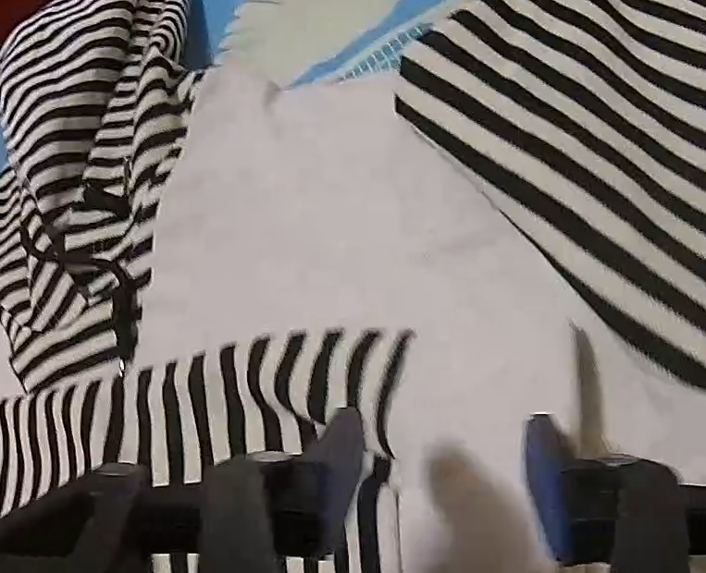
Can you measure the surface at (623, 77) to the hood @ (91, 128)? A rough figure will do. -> Approximately 32 cm.
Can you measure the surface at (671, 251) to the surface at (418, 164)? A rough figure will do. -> Approximately 12 cm.
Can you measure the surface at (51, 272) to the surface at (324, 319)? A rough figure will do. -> Approximately 19 cm.
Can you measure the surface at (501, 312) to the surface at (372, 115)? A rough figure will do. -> Approximately 12 cm.
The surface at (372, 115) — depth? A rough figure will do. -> 31 cm from the camera.
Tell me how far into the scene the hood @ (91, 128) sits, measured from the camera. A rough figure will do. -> Looks like 41 cm.
